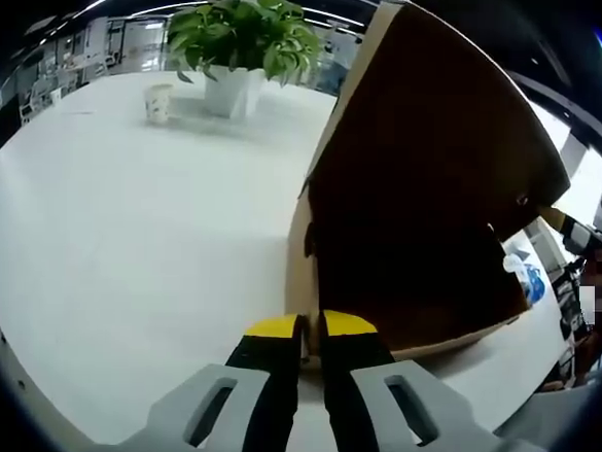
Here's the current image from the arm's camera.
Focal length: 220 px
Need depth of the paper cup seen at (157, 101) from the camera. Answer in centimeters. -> 33.4 cm
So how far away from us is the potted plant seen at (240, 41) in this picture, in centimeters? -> 29.2 cm
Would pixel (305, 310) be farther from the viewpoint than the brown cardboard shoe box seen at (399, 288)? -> No
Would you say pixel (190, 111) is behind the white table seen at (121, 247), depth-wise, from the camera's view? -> Yes
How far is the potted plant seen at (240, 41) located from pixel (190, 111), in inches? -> 9.0 in
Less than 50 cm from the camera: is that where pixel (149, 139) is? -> Yes
